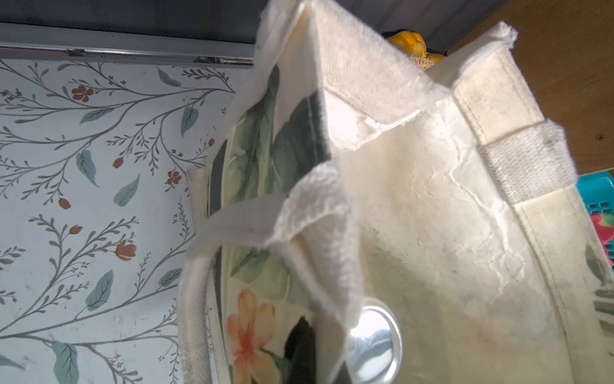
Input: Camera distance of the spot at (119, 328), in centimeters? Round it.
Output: It's roughly 25 centimeters from the lens.
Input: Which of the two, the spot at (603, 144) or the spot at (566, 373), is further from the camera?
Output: That's the spot at (603, 144).
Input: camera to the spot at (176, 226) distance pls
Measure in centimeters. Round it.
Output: The depth is 28 centimeters.
